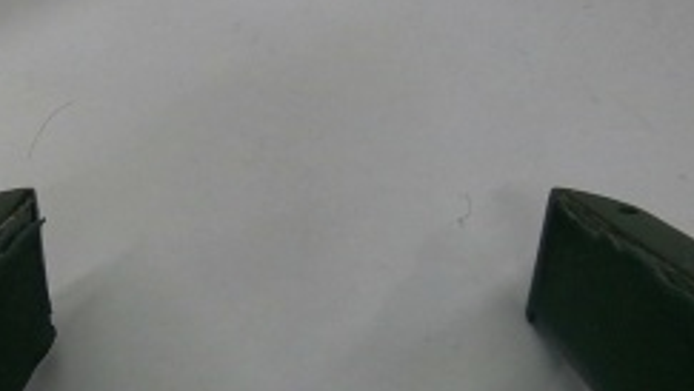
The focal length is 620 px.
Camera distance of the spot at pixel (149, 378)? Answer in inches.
3.8 inches
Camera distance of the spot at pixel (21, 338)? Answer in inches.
3.1 inches
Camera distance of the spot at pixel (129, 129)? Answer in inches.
4.7 inches
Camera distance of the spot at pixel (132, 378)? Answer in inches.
3.8 inches
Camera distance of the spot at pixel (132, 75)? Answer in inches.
5.0 inches
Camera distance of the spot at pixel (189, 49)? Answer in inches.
5.2 inches
